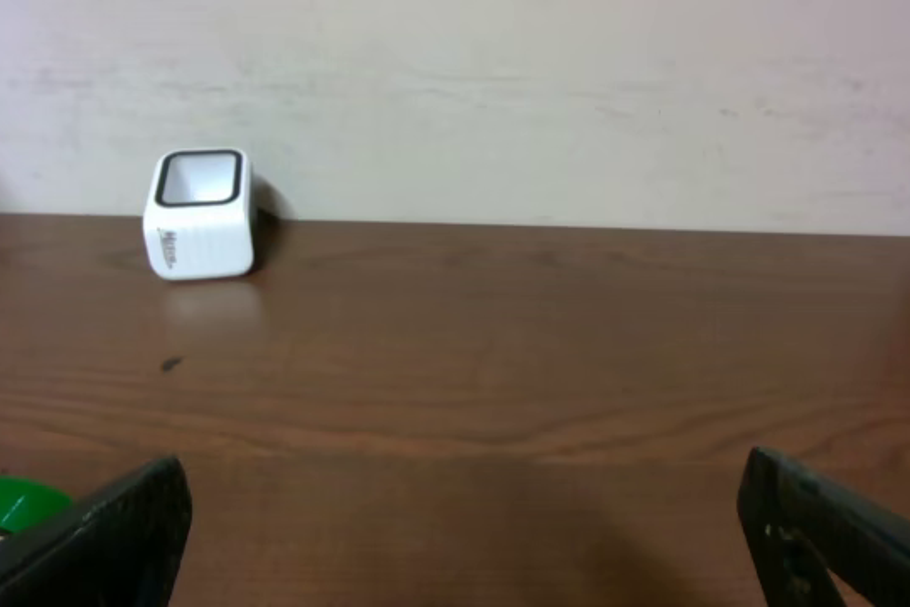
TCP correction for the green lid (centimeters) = left: 17.6, down: 8.7
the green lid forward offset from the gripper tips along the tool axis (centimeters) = 8.5
